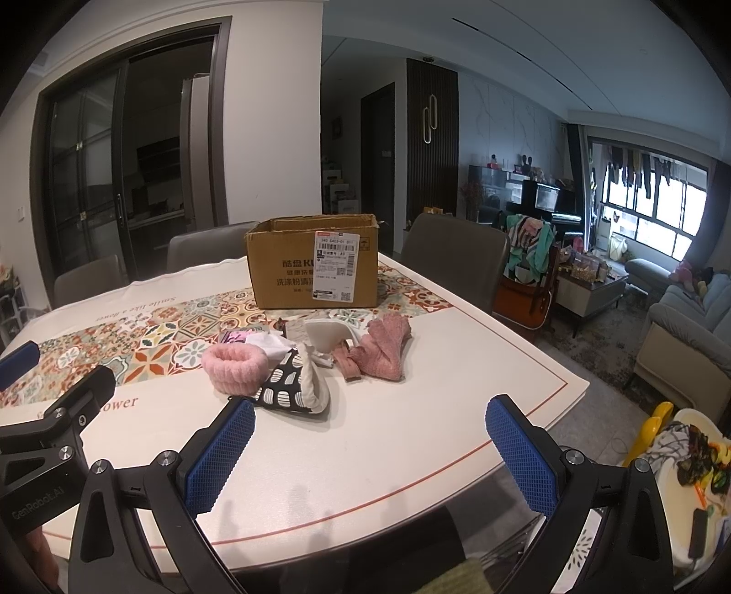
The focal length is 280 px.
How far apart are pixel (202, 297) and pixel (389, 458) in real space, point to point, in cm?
55.8 centimetres.
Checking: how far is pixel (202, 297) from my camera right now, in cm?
58.0 centimetres.
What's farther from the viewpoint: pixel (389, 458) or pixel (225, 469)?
Pixel (389, 458).
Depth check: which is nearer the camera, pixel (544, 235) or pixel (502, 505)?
Pixel (502, 505).
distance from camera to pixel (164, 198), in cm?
279.8 centimetres.
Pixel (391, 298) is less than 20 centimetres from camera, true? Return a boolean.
False
